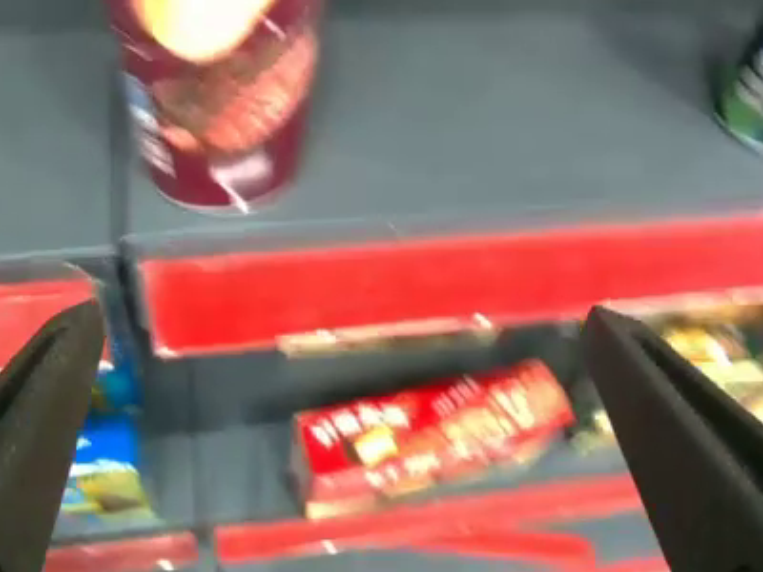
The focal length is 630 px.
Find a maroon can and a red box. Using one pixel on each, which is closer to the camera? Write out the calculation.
Maroon can: pixel (218, 54), depth: about 18.5 cm
Red box: pixel (409, 439), depth: about 53.6 cm
Comparison: 18.5 < 53.6
Closer: maroon can
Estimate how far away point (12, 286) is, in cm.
23.7
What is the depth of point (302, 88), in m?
0.213
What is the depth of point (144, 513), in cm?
61.0
